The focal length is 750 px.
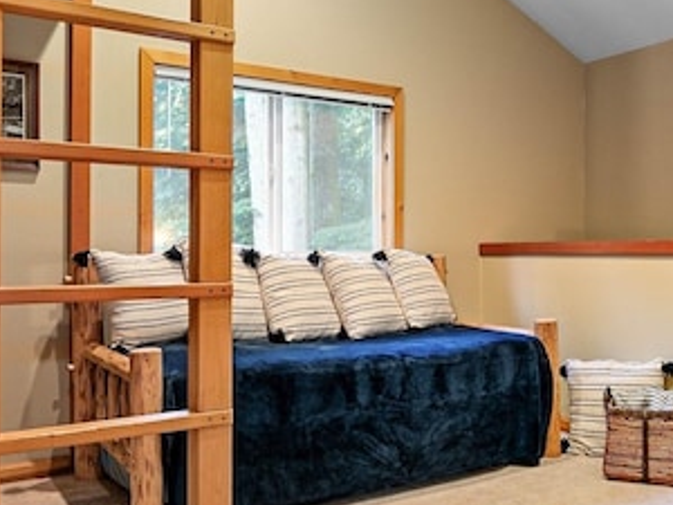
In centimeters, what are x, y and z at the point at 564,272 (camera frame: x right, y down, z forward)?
(127, 11, 406)

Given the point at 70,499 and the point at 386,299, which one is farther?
the point at 386,299

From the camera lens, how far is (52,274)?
137 inches

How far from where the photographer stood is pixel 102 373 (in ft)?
10.4

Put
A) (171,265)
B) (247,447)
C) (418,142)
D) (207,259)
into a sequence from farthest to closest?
1. (418,142)
2. (171,265)
3. (247,447)
4. (207,259)

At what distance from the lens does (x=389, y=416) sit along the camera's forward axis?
3.00 m

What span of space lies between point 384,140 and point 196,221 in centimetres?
268

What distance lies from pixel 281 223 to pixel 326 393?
4.95 feet

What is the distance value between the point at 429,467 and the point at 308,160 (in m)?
1.90

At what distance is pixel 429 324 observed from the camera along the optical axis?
381 cm

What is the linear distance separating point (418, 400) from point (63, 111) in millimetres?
2053

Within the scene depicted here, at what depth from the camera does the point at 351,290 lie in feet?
12.0

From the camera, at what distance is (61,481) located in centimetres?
330

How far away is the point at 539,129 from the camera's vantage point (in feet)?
15.8

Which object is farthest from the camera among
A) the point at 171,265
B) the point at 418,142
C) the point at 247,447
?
the point at 418,142

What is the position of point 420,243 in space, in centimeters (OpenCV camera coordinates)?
(51, -5, 442)

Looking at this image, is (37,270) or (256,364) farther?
(37,270)

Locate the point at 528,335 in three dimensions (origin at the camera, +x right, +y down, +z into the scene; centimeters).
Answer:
(91, 39, 347)

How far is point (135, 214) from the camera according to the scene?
3.66 meters

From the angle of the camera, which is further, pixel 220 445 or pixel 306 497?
pixel 306 497

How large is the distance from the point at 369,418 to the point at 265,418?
454mm

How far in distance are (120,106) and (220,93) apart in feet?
6.30

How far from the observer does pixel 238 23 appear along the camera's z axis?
3.90 meters
